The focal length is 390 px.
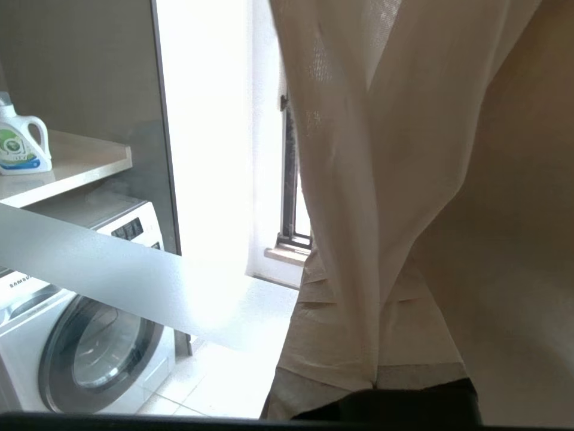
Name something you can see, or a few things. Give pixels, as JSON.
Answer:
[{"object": "thick beige woven curtain", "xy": [477, 179]}]

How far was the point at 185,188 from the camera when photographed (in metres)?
1.543

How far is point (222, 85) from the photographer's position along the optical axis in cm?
161.8

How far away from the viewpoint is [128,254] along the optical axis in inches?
13.19

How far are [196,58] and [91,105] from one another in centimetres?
40.7

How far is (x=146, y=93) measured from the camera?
1334mm

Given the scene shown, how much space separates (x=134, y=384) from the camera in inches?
57.18

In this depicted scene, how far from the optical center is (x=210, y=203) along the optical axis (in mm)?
1731

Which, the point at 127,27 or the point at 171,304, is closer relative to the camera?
the point at 171,304

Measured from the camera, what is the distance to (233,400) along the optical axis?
1.613 metres

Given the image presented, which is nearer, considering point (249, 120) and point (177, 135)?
point (177, 135)

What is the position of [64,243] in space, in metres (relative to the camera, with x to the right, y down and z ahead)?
(-0.180, 0.023, 0.334)

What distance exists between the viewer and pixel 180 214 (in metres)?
1.544

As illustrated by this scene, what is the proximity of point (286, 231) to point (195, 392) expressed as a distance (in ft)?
3.052

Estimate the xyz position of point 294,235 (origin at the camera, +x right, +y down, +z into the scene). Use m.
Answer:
(0.051, 0.112, 2.191)

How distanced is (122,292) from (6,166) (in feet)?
3.915

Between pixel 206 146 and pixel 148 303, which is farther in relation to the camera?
pixel 206 146

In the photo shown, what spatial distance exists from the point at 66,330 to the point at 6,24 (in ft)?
3.551
